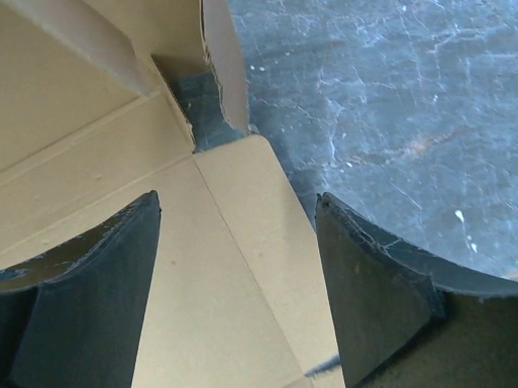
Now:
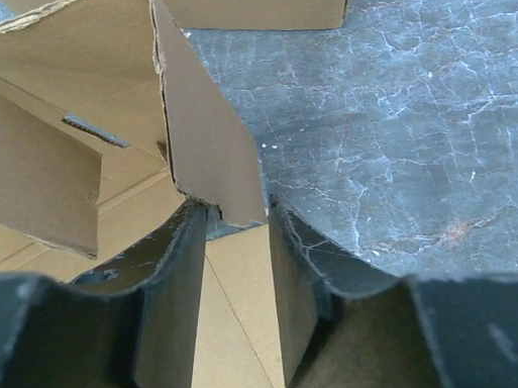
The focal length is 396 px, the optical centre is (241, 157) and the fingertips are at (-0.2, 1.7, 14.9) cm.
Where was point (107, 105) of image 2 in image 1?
[124, 4]
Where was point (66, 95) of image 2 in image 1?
out of view
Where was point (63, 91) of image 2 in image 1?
out of view
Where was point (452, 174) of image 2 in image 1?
[418, 97]
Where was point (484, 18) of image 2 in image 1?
out of view
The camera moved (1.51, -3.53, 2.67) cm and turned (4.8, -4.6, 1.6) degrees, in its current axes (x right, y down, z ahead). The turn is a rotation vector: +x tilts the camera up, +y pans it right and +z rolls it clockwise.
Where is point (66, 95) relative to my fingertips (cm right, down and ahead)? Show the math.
In image 1: out of view, so can't triangulate
Depth ~ 15.8 cm
Right of the camera = (x - centre x) * depth / focal length = (66 - 241) * 15.8 / 396 = -7.0 cm
Down from the camera = (y - centre y) * depth / focal length = (95 - 157) * 15.8 / 396 = -2.5 cm
Offset = (right, down, depth) - fingertips = (-7.0, -2.5, 15.8) - (-0.2, 1.7, 14.9) = (-6.8, -4.2, 0.9) cm
Between the fingers? no
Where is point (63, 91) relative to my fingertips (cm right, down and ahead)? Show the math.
In image 1: out of view, so can't triangulate
Depth ~ 15.5 cm
Right of the camera = (x - centre x) * depth / focal length = (63 - 241) * 15.5 / 396 = -7.0 cm
Down from the camera = (y - centre y) * depth / focal length = (91 - 157) * 15.5 / 396 = -2.6 cm
Offset = (right, down, depth) - fingertips = (-7.0, -2.6, 15.5) - (-0.2, 1.7, 14.9) = (-6.8, -4.3, 0.6) cm
Between the fingers? no
